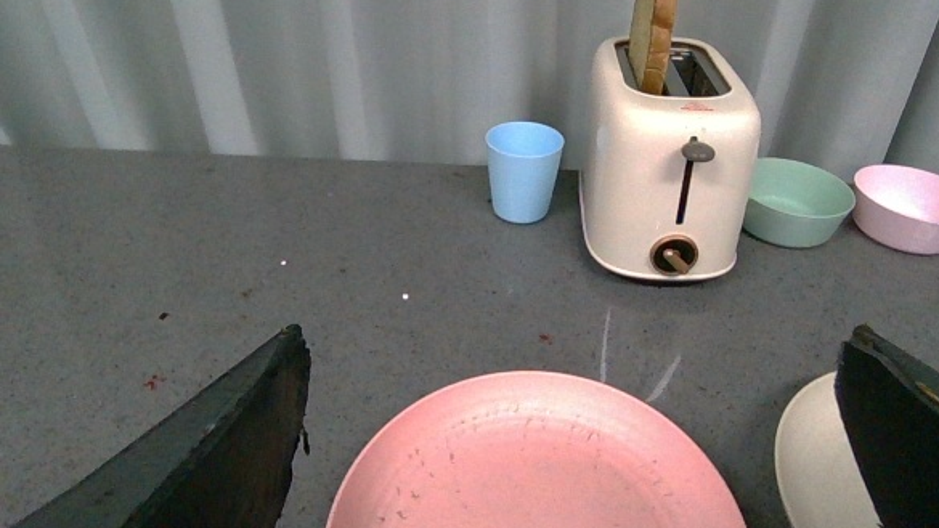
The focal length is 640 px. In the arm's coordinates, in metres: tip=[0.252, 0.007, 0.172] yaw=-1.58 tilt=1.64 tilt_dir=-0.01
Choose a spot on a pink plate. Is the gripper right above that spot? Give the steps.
Pink plate: pixel (538, 485)
Where the gripper would land: below the picture
Gap right in the picture ≈ 0.014 m
Gap up in the picture ≈ 0.203 m
Picture right, in the arm's axes = (cos(yaw), sin(yaw)) = (cos(-1.58), sin(-1.58)) = (-0.009, -1.000)
Picture up, in the arm's axes = (-sin(yaw), cos(yaw)) = (1.000, -0.009)
Move = gap right · picture right + gap up · picture up = 0.014 · (-0.009, -1.000) + 0.203 · (1.000, -0.009) = (0.203, -0.016) m
New position = tip + move = (0.252, 0.007) + (0.203, -0.016) = (0.455, -0.009) m
Distance to move = √(0.203² + (-0.016)²) = 0.204 m
Lined up (within 0.02 m)? 0.204 ≥ 0.02, so no
